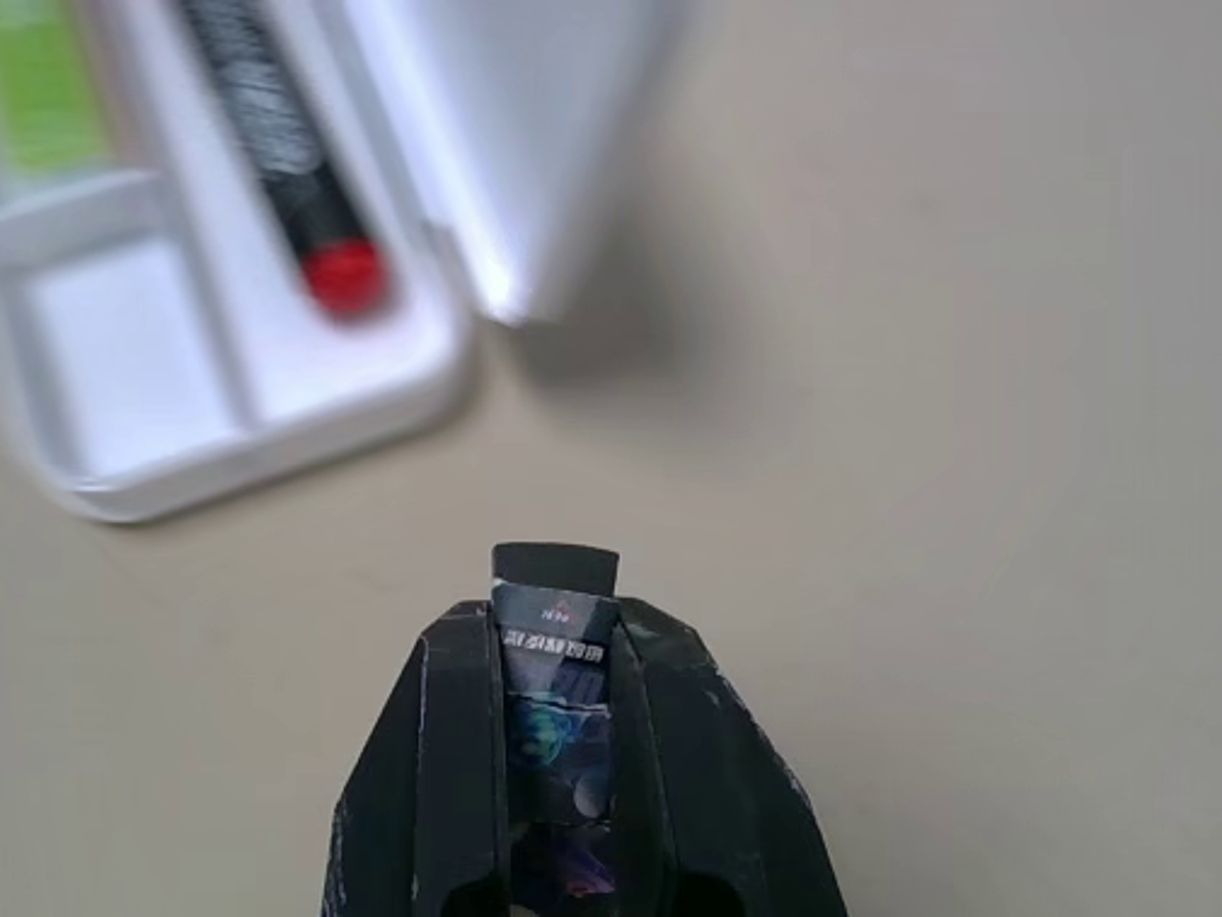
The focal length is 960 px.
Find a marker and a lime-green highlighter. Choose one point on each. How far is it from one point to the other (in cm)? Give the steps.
Marker: pixel (255, 85), depth ≈ 19.3 cm
Lime-green highlighter: pixel (30, 42), depth ≈ 19.8 cm
Offset in the image plane ≈ 5.0 cm
Depth offset = 19.8 - 19.3 = 0.5 cm
Straight-line distance = sqrt(offset in the image plane^2 + depth offset^2) = sqrt(5.0^2 + 0.5^2) = 5.0 cm
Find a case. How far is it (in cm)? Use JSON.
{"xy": [168, 368], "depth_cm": 19.1}
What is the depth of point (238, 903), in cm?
17.0
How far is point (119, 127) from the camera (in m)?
0.196
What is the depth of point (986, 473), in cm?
19.3
